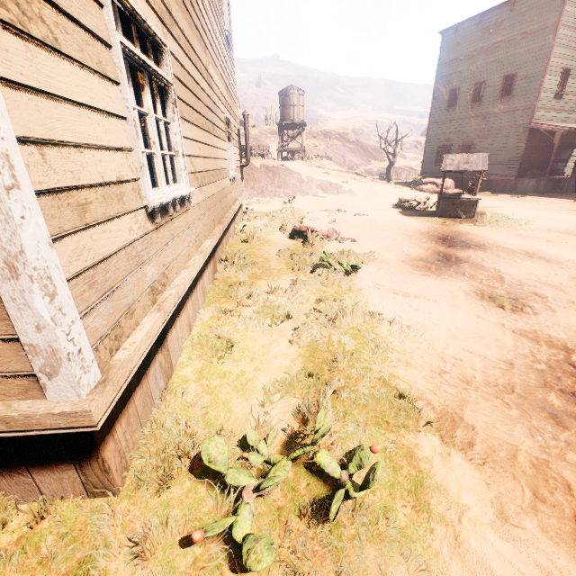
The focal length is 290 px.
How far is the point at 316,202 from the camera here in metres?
16.9

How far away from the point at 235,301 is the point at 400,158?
54.9 m

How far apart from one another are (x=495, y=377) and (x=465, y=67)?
2674 cm

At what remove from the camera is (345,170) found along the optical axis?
101 feet

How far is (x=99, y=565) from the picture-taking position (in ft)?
5.47

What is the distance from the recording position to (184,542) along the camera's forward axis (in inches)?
70.8

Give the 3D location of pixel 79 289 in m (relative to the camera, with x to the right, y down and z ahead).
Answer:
(-1.13, 0.01, 1.57)

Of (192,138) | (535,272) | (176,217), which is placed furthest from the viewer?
(535,272)

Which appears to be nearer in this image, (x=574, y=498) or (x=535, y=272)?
(x=574, y=498)

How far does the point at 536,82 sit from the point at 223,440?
83.9 feet

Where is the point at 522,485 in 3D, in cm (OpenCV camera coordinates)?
(169, 143, 208)

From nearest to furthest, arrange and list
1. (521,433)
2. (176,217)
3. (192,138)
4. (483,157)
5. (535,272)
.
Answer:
(521,433) → (176,217) → (192,138) → (535,272) → (483,157)

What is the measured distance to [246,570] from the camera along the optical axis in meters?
1.67

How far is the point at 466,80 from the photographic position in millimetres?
20969

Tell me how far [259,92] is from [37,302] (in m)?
86.1

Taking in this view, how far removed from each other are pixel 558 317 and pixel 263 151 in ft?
96.4

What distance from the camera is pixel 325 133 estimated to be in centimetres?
4962

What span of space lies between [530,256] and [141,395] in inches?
335

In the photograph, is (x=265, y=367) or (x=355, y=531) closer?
(x=355, y=531)

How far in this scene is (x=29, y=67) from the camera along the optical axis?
1.28 metres

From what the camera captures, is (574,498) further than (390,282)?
No

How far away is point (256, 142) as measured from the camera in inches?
1604

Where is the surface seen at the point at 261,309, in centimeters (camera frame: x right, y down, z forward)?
(-42, 33, 456)
